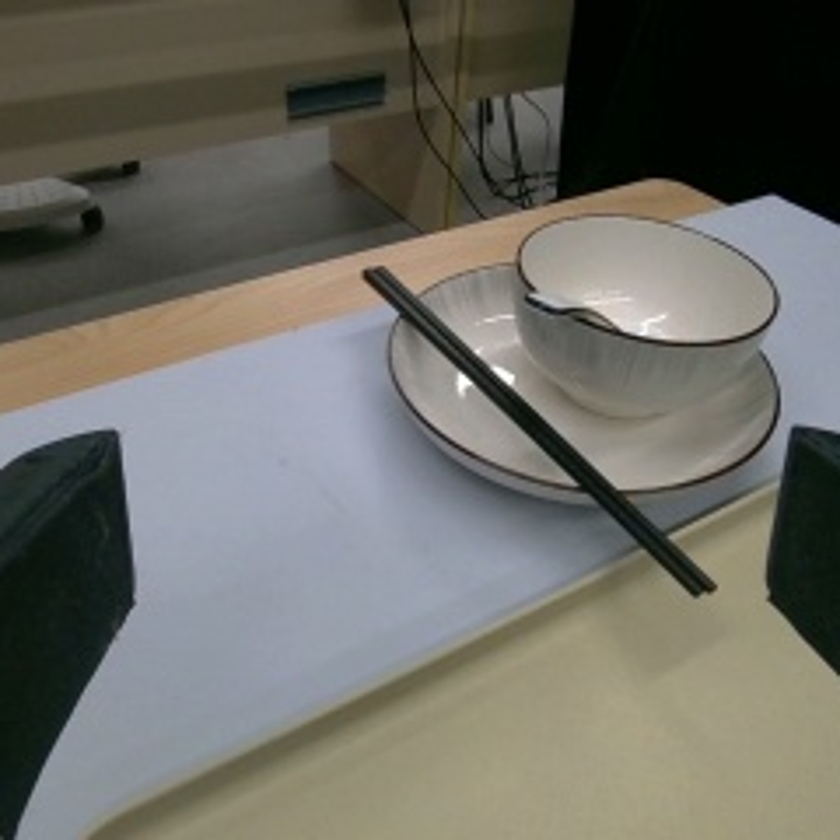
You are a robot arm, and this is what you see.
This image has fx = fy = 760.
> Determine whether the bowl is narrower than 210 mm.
yes
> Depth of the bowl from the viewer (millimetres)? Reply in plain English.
It's 380 mm away.
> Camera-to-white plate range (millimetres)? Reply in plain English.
It's roughly 340 mm from the lens.
